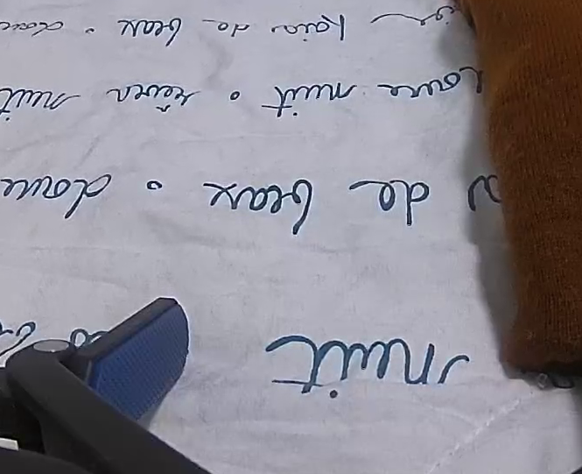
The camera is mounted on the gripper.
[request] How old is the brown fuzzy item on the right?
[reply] I can't tell its age from a photo.
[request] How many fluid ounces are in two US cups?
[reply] 16 fluid ounces
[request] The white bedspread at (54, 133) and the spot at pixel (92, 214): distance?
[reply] around 65 millimetres
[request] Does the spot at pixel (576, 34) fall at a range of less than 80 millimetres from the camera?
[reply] no
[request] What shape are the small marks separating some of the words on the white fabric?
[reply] Round
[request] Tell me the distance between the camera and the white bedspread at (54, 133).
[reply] around 257 millimetres
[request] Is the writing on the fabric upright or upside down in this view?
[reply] Upside down
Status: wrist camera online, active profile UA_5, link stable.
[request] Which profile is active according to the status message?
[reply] UA_5
